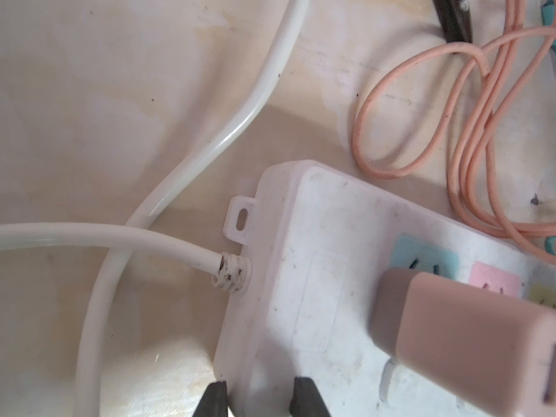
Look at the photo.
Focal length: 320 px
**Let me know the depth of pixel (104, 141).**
About 9.7 centimeters.

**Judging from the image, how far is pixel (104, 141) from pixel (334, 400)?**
About 10.7 centimeters.

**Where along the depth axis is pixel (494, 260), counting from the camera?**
About 13.7 centimeters.

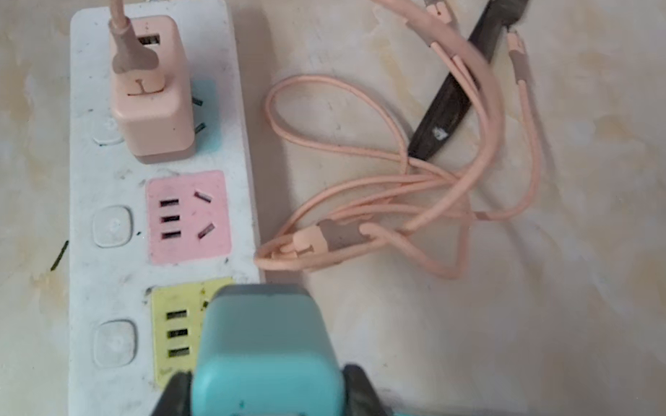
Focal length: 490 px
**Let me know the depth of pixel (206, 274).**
About 19.8 centimeters.

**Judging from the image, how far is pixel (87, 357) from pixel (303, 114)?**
About 14.1 centimeters.

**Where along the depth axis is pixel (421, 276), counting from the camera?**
About 24.3 centimeters.

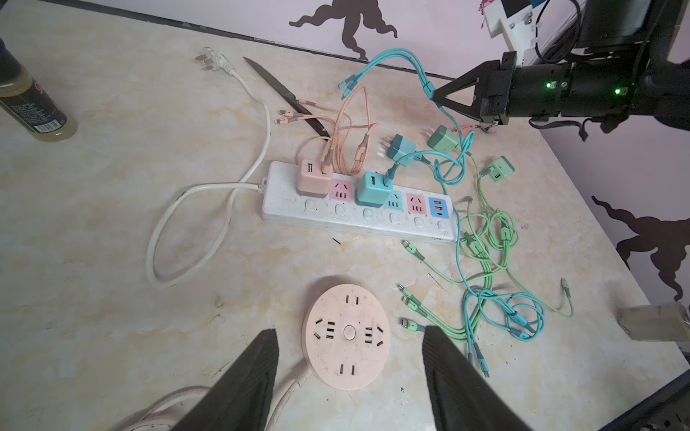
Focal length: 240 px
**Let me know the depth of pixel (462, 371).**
About 7.0 centimeters.

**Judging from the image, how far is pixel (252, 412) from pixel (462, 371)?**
About 6.7 centimeters.

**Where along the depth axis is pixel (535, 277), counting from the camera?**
About 43.8 centimeters.

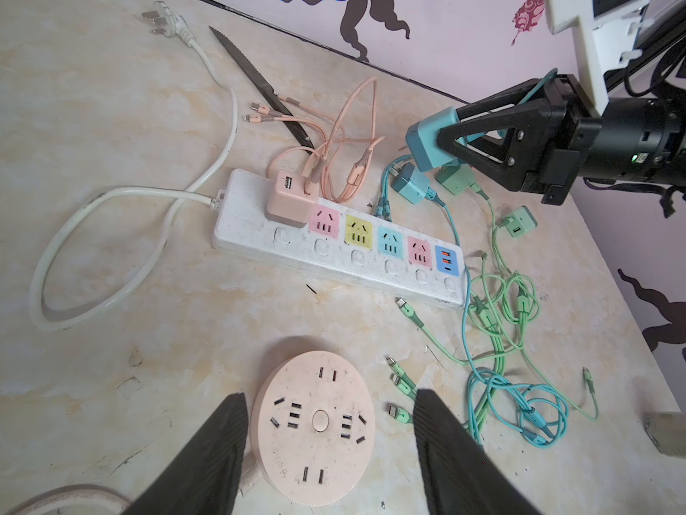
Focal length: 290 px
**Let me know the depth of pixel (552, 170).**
About 22.3 centimeters.

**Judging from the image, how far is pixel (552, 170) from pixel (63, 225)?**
About 38.8 centimeters.

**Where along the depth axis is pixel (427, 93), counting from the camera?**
About 57.9 centimeters.

